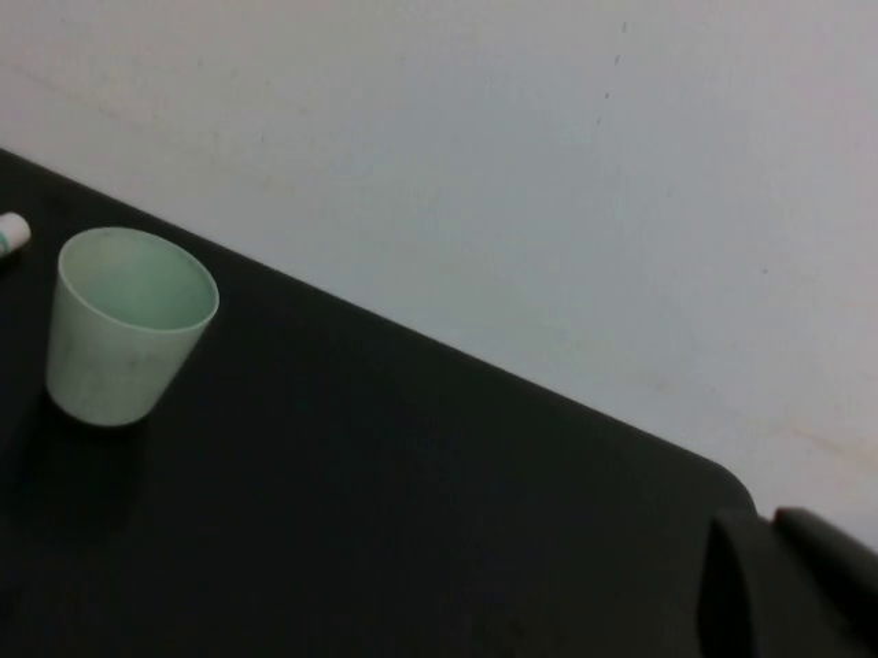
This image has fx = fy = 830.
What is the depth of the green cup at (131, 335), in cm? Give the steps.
Real size ≈ 10.4 cm
Edge pixels: (121, 424), (144, 233)
Apparent size = √((144 - 121)² + (424 - 233)²) = 192 px
Distance = focal length × real size / apparent size = 830 × 10.4 / 192 = 45.0 cm
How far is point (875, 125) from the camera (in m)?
0.555
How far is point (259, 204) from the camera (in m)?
0.613
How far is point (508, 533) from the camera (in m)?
0.545
